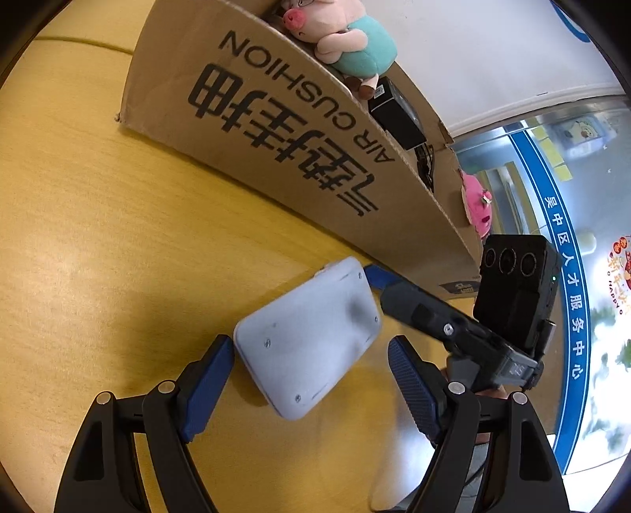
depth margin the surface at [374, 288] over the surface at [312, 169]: 91 mm.
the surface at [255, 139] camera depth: 103 mm.
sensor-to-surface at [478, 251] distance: 322 mm.
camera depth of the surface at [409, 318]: 115 mm.
